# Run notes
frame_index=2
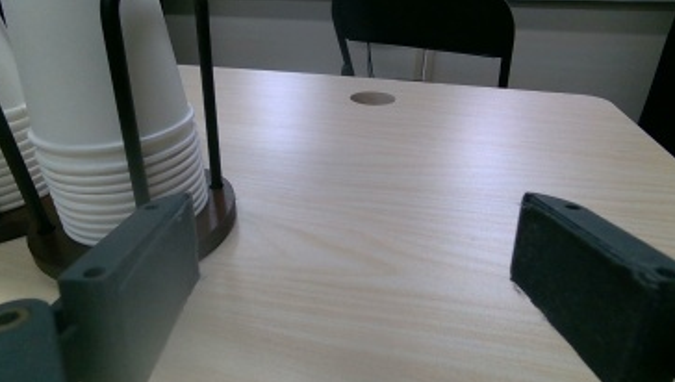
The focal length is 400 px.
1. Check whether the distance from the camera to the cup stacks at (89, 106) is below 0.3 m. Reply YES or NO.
YES
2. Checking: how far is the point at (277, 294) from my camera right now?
approx. 0.182 m
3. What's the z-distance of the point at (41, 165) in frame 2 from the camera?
approx. 0.176 m
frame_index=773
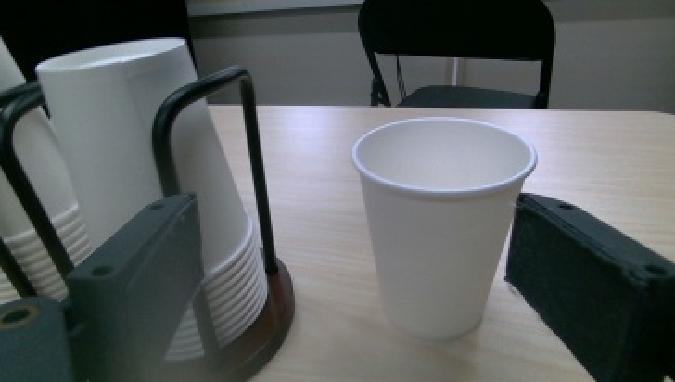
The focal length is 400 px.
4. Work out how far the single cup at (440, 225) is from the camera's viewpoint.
approx. 0.156 m
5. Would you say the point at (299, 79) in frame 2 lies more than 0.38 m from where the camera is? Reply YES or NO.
YES
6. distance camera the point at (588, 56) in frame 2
approx. 1.403 m
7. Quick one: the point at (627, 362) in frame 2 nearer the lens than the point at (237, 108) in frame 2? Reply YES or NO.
YES
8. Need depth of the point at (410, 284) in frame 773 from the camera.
approx. 0.180 m
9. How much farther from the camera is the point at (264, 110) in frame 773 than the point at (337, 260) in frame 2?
0.326 m
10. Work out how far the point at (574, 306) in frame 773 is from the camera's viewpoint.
approx. 0.078 m
